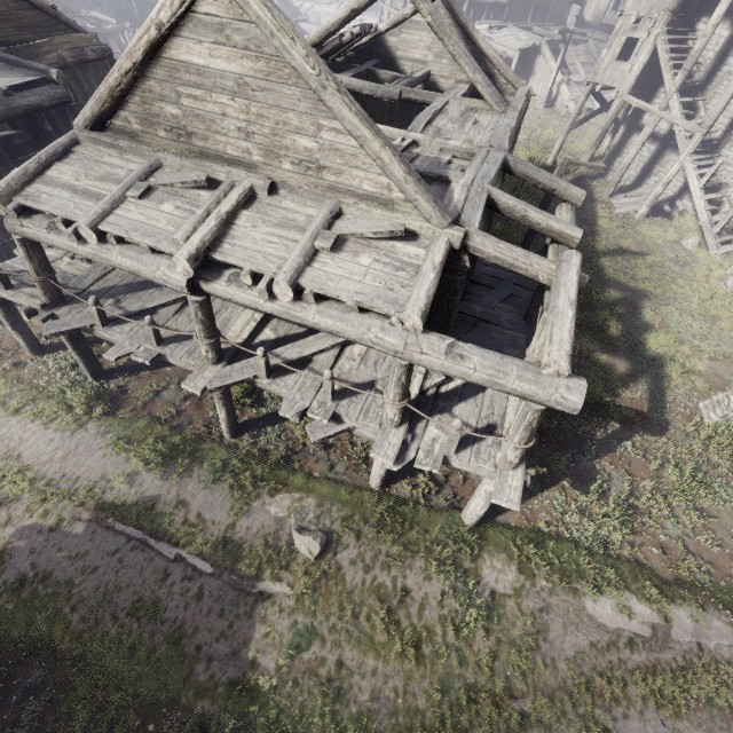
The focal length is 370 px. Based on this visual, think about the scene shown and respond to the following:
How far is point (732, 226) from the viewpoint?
1808 centimetres

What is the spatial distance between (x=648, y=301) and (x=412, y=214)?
14.2m

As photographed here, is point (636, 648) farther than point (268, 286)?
Yes

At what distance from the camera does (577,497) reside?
994 cm

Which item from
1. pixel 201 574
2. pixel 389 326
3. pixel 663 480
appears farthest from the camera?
pixel 663 480

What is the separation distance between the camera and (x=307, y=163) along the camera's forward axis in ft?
23.1

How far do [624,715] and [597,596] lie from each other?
1.93 meters

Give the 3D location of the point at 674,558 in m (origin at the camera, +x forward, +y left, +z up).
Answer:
(8.91, -7.47, -4.66)

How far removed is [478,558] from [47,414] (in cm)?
1184

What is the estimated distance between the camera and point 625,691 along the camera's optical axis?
7.13 meters

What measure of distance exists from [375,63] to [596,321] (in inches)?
560

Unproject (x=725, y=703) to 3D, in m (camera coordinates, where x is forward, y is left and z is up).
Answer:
(7.04, -6.90, -6.48)

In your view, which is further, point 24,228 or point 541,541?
point 541,541

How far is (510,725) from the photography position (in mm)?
6734

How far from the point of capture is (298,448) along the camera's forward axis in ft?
33.4

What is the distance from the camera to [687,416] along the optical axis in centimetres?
1188

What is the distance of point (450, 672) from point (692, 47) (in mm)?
27707

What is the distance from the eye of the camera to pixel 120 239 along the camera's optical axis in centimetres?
707

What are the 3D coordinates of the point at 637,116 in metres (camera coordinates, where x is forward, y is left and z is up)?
(20.83, -15.39, 14.22)

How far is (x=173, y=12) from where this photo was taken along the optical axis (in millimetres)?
5996

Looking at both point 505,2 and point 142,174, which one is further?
point 505,2

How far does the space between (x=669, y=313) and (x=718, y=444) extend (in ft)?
21.6

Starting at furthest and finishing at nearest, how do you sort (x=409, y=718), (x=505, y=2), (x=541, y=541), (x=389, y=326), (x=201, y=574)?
(x=505, y=2) → (x=541, y=541) → (x=201, y=574) → (x=409, y=718) → (x=389, y=326)
